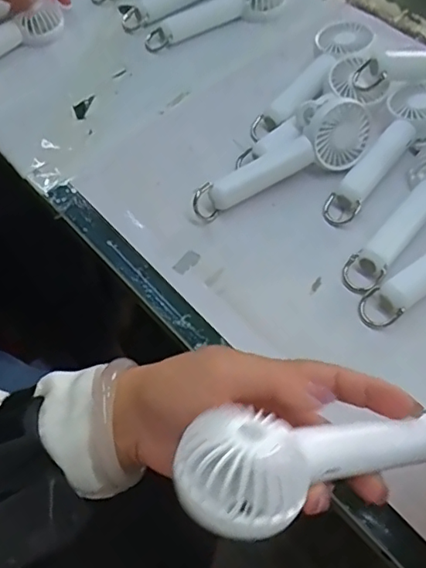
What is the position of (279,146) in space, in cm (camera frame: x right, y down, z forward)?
(5.7, -11.8, 47.0)

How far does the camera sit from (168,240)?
45.0cm

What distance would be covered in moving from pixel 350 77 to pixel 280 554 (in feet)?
2.29

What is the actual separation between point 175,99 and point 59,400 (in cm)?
35.7

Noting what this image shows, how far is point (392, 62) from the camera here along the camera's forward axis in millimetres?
481

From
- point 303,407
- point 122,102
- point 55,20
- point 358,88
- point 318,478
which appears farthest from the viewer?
point 55,20

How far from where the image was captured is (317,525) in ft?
2.86

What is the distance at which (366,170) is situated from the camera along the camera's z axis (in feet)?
1.51

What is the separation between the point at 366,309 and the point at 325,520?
600 mm

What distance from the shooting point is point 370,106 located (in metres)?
0.50

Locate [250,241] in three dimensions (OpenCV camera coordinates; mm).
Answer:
(31, -35, 449)

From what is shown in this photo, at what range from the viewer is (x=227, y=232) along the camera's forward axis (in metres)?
0.45

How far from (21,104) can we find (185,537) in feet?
1.73

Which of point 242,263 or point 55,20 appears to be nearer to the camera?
point 242,263

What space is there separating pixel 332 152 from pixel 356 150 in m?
0.03

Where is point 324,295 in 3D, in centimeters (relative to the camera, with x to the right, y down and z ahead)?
(8.5, 0.9, 41.9)

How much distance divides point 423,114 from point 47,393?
38.6cm

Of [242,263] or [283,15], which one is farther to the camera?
[283,15]

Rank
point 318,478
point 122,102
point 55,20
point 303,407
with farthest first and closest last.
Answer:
1. point 55,20
2. point 122,102
3. point 303,407
4. point 318,478

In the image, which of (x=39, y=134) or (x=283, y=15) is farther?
(x=283, y=15)

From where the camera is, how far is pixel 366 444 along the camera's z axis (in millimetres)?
266

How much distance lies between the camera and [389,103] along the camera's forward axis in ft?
1.64

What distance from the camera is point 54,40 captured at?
0.60 metres
